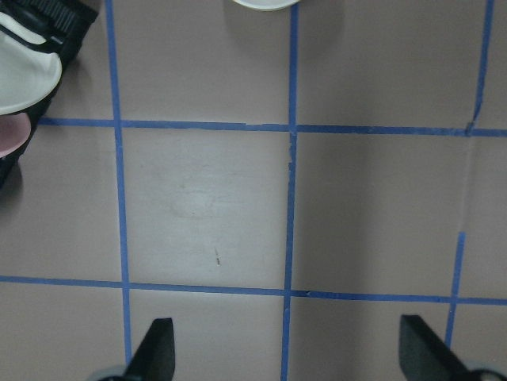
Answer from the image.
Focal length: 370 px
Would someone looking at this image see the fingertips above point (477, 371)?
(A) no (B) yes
(B)
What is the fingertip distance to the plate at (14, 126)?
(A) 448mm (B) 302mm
(A)
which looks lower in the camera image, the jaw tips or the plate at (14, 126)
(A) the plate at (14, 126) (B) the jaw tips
(B)
